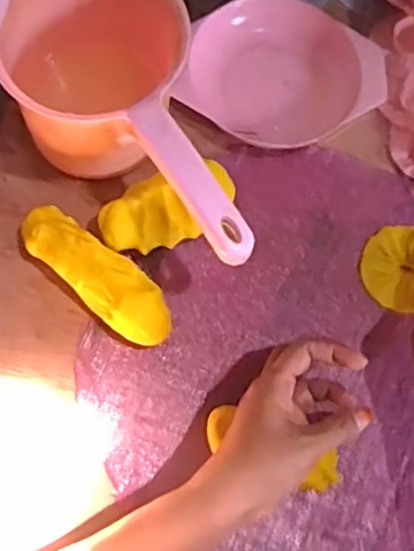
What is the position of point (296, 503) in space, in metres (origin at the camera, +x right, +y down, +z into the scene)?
(0.068, 0.175, 0.519)

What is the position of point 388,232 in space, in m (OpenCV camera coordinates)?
(0.153, -0.036, 0.581)

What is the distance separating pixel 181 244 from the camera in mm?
558

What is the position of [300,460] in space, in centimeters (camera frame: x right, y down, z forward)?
(5.9, 11.7, 42.8)

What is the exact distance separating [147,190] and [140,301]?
0.099 metres

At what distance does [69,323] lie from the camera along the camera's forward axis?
53.3 centimetres

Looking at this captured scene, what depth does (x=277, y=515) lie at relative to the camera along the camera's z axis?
0.509 metres

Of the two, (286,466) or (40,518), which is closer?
(286,466)

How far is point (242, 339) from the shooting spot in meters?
0.545

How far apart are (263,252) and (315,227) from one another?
0.052 meters

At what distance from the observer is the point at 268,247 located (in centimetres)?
57.1

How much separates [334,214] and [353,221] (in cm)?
1.8

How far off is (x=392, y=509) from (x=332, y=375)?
0.109m

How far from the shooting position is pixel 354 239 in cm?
58.3

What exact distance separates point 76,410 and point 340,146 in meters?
0.319

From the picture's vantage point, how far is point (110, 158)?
1.733 feet

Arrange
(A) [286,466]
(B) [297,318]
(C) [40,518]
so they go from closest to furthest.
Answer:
(A) [286,466] < (C) [40,518] < (B) [297,318]

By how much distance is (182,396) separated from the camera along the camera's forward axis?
0.523 m

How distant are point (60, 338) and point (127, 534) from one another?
0.173 meters

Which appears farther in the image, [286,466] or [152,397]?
[152,397]

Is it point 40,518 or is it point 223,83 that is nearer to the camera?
point 40,518

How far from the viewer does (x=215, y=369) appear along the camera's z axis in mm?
533

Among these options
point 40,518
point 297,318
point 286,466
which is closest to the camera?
point 286,466
